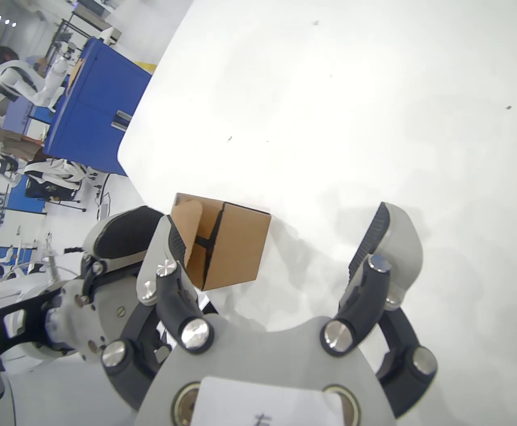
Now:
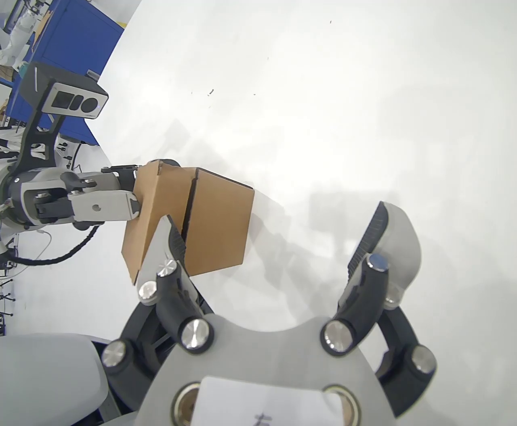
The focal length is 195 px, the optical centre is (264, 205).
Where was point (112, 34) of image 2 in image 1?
[141, 80]
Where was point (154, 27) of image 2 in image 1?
[178, 76]
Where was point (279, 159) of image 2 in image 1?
[291, 188]
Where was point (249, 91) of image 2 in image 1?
[261, 130]
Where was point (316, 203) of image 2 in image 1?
[325, 225]
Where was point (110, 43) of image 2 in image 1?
[136, 86]
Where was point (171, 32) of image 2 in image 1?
[193, 81]
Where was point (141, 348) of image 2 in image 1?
on the gripper
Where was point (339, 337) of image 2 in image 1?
on the gripper
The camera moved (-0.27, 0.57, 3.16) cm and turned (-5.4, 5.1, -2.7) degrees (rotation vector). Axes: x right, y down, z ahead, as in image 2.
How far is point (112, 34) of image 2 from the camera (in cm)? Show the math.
Same point in image 1: (141, 80)
Lens distortion: too large to triangulate
Depth by eye: about 85.9 cm
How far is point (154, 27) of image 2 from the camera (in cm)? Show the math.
Same point in image 1: (178, 76)
Lens distortion: too large to triangulate
Depth by eye: about 39.3 cm
